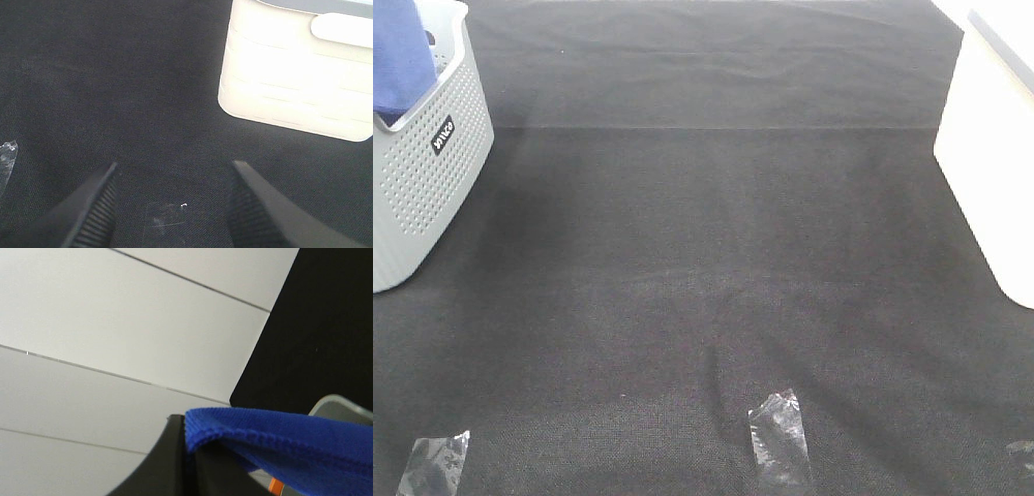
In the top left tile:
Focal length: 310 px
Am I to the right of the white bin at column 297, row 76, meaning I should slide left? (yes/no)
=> no
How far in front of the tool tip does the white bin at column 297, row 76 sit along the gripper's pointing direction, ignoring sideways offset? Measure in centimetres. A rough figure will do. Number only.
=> 23
